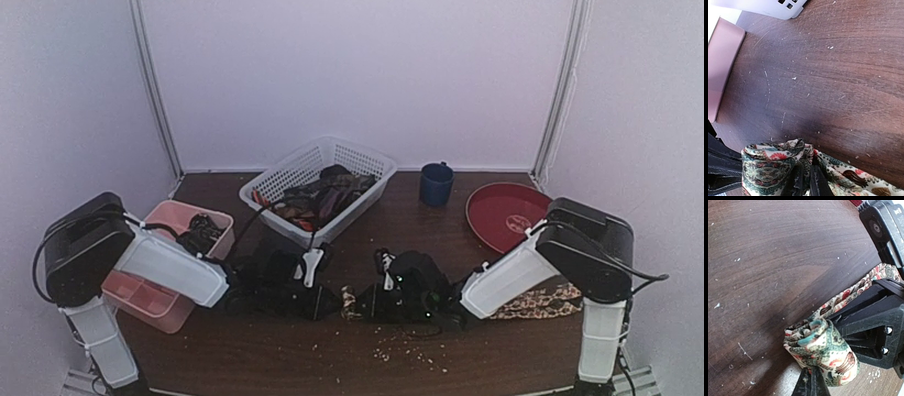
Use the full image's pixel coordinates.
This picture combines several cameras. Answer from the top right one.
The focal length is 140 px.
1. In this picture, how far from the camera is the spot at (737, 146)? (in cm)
20.8cm or so.
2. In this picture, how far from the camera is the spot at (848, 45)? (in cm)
10.1cm or so.
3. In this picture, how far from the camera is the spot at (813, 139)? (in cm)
10.7cm or so.
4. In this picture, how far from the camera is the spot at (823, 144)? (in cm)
10.0cm or so.
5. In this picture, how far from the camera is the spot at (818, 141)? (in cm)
10.3cm or so.
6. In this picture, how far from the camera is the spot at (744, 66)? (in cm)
25.0cm or so.
